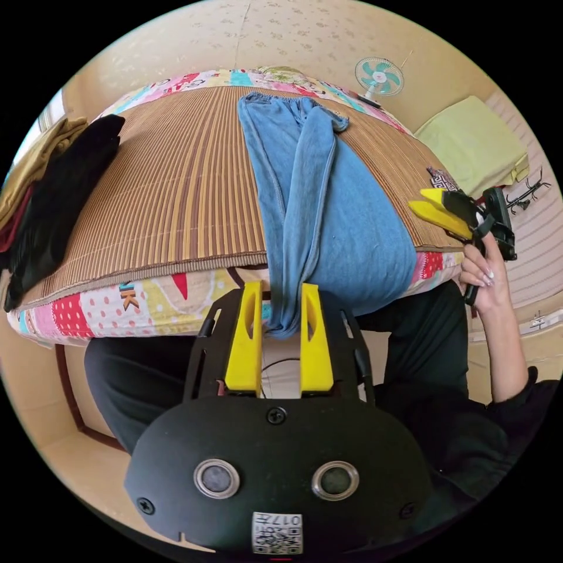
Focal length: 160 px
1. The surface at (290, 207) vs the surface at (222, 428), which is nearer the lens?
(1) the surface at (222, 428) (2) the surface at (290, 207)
1
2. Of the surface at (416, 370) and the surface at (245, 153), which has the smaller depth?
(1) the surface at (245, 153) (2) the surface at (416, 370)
1
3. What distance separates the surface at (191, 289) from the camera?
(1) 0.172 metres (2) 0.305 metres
1
